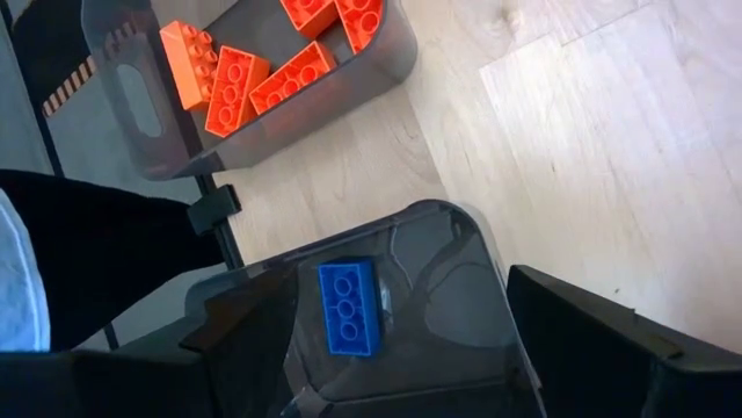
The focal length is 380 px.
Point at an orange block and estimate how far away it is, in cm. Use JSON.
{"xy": [187, 42], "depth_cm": 28.5}
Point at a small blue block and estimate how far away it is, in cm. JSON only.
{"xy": [346, 278], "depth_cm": 25.7}
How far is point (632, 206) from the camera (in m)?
0.211
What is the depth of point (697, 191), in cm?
19.9
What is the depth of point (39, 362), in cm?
3.4
